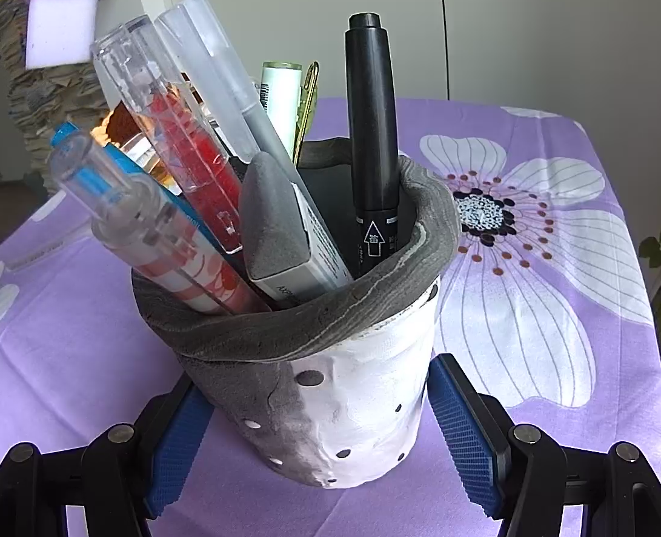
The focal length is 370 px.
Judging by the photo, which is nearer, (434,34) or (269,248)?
(269,248)

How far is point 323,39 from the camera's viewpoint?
0.551 m

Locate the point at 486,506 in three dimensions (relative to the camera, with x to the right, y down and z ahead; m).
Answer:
(0.035, 0.053, 0.066)

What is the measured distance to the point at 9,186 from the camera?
2.006m

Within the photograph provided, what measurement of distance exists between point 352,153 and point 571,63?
580 mm

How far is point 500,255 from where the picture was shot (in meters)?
0.194

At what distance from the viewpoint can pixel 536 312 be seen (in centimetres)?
16.3

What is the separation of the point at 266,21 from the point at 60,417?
65.7cm

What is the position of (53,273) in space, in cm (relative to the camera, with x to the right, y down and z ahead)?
(-23.0, 0.5, 24.8)

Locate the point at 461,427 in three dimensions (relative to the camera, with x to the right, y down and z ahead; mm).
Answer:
(33, 41, 85)

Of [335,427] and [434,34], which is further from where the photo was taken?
[434,34]

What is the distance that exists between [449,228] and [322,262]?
25 mm

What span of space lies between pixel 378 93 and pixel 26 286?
319mm

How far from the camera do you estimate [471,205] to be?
228 mm

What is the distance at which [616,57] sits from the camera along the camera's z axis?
0.381m

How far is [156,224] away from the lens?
0.046m

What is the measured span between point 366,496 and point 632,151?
2.234 feet

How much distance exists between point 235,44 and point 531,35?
524 mm

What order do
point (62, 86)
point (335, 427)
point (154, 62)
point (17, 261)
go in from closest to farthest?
point (154, 62), point (335, 427), point (17, 261), point (62, 86)

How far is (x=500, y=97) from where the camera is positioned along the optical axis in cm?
51.7

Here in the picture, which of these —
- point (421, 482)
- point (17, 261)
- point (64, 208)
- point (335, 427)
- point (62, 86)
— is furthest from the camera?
point (62, 86)

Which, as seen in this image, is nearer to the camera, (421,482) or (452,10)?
(421,482)

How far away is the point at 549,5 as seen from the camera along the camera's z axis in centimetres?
37.9
